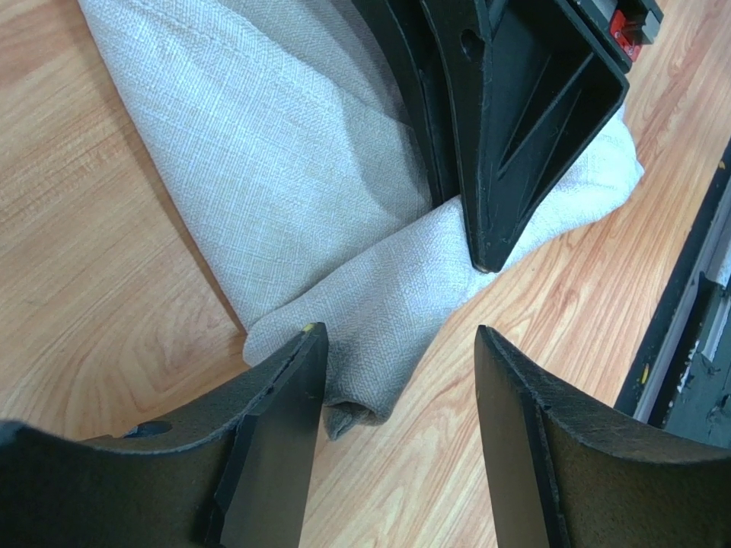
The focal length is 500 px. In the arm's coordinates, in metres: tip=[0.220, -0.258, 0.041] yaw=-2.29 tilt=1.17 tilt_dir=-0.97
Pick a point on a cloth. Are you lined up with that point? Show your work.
Cloth: at (255, 82)
Spot straight below the gripper: (397, 342)
Offset right in the image ≈ -0.044 m
Offset up in the image ≈ 0.089 m
Image right, in the arm's axes = (cos(yaw), sin(yaw)) = (cos(-2.29), sin(-2.29)) = (-0.659, -0.752)
Image up, in the arm's axes = (-sin(yaw), cos(yaw)) = (0.752, -0.659)
Move = offset right · image right + offset up · image up = -0.044 · (-0.659, -0.752) + 0.089 · (0.752, -0.659) = (0.096, -0.026) m
Goal = tip + move = (0.220, -0.258) + (0.096, -0.026) = (0.316, -0.284) m
Length of the move = √(0.096² + (-0.026)²) = 0.099 m
Lined up (within 0.02 m)? 0.099 ≥ 0.02, so no
